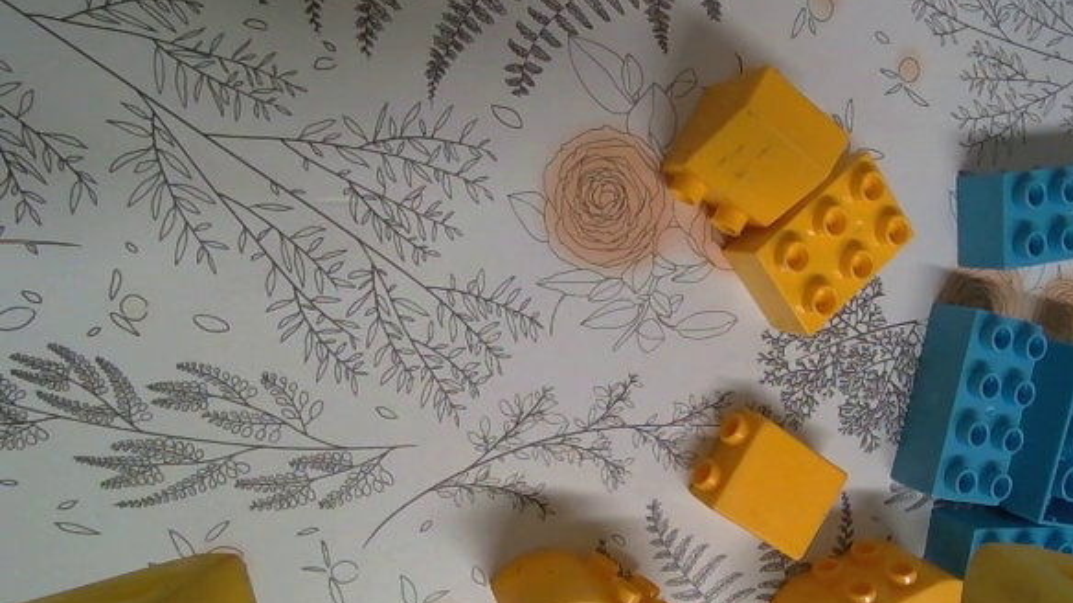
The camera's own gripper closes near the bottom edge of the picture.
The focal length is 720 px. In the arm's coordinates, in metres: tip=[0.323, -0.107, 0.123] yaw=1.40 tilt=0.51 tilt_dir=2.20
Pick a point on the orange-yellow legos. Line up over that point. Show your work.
Orange-yellow legos: pixel (768, 480)
Going straight down, the gripper lands at: (458, 414)
Gap right in the picture ≈ 0.090 m
Gap up in the picture ≈ -0.026 m
Picture right, in the arm's axes = (cos(yaw), sin(yaw)) = (cos(1.40), sin(1.40)) = (0.170, 0.985)
Picture up, in the arm's axes = (-sin(yaw), cos(yaw)) = (-0.985, 0.170)
Move = gap right × picture right + gap up × picture up = 0.090 × (0.170, 0.985) + (-0.026) × (-0.985, 0.170) = (0.041, 0.084) m
Target = tip + move = (0.323, -0.107) + (0.041, 0.084) = (0.364, -0.023) m
Distance to move = √(0.041² + 0.084²) = 0.093 m
Lined up to begin with (within 0.02 m)? 0.093 ≥ 0.02, so no
